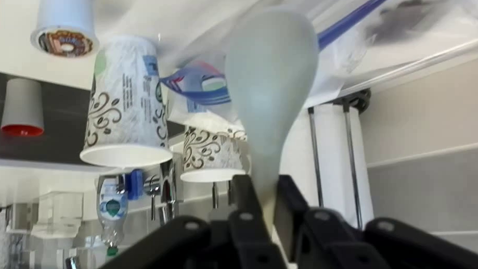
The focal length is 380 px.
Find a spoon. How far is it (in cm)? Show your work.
Position in the image: (271, 69)
Opposite edges: (251, 164), (282, 8)
Size in the image = sqrt((282 - 251)^2 + (164 - 8)^2) = 159 px
Real size: about 6.1 cm
Distance = focal length * real size / size in the image = 380 * 6.1 / 159 = 14.6 cm
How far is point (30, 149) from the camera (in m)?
0.99
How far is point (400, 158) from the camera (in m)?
0.53
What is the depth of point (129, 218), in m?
1.13
